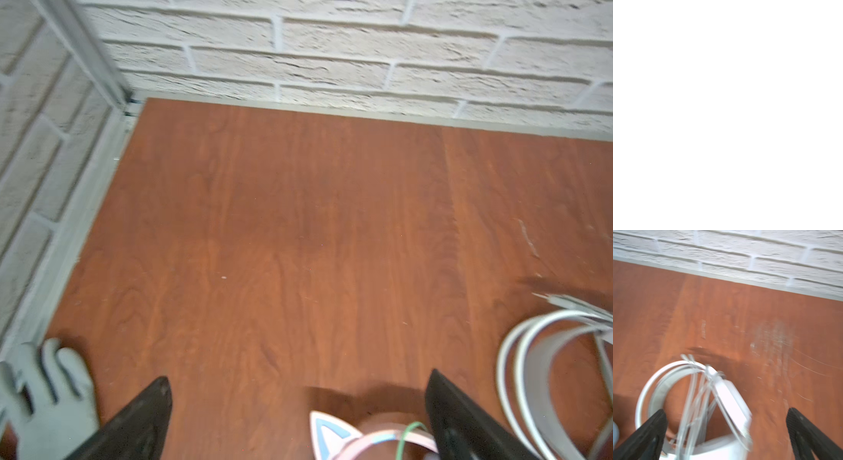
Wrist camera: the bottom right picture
Compute the lateral displacement of the white headphones located at (729, 401) from the center of the fingertips.
Answer:
0.007 m right
Would the hand remain short of the white headphones located at (729, 401) following a 0.21 m forward move along its axis?
A. Yes
B. No
Answer:
B.
